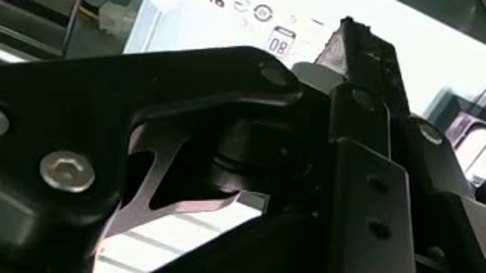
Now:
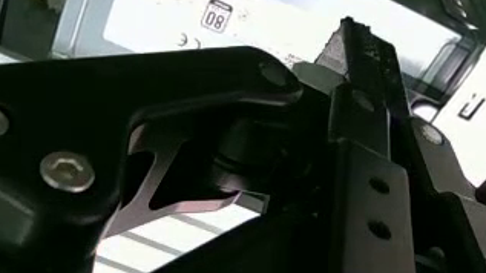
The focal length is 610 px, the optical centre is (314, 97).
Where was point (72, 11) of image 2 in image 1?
[139, 37]
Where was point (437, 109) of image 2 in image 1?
out of view
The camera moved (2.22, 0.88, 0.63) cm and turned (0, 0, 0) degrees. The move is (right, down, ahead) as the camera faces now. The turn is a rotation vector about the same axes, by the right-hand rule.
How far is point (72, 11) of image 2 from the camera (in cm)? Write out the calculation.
Match in image 1: (139, 37)
Lens distortion: small
Without the rotation = (139, 37) rotated by (0, 0, 0) degrees = (139, 37)
Shift in x = 139 − 72 = 67 px
Pixels from centre = 139 − 314 = -175 px
Depth = (focal length × move right − pixels from centre × move ahead) ÷ shift = (610 × 2.22 − (-175) × 0.63) ÷ 67 = (1354.2 − (-110.25)) ÷ 67 = 1464.45 ÷ 67 = 21.9 cm
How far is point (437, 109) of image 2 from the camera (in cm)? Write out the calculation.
Match in image 1: out of view, so can't triangulate
Estimated depth ≈ 22.2 cm
